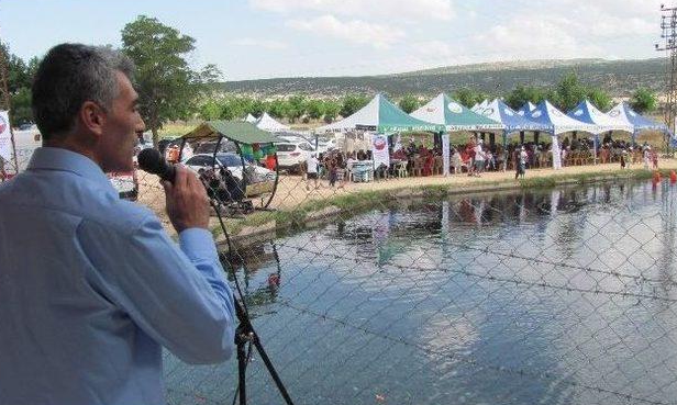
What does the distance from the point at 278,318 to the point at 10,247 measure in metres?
7.79

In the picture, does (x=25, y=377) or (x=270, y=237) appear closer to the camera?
(x=25, y=377)

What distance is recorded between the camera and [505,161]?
30.1 m

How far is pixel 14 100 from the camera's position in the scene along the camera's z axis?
42.7 m

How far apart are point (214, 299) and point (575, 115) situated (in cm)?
3345

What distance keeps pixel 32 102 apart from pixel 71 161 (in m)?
0.18

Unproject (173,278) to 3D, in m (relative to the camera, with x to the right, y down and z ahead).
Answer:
(-0.32, 0.15, 1.44)

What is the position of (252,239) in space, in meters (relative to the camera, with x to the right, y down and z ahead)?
(-1.84, 0.80, 15.93)

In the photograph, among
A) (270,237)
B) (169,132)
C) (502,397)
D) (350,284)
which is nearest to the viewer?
(502,397)

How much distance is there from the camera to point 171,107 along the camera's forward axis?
3791 centimetres

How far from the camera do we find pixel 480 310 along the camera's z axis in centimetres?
1011

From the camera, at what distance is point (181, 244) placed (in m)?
1.67

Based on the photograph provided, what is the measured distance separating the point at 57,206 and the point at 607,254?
13.7 m

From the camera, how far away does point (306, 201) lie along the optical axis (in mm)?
19965

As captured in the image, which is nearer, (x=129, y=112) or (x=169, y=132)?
(x=129, y=112)

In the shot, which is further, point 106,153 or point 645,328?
point 645,328

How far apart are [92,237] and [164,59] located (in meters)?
36.4

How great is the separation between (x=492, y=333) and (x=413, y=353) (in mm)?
1282

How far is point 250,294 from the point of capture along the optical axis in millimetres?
9953

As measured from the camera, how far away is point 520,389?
7.62m

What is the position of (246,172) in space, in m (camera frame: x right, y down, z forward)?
(-2.47, -0.80, 20.12)

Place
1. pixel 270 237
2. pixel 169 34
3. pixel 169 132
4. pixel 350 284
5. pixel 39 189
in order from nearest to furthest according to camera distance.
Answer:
pixel 39 189 → pixel 350 284 → pixel 270 237 → pixel 169 34 → pixel 169 132

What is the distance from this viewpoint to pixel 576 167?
3174 centimetres
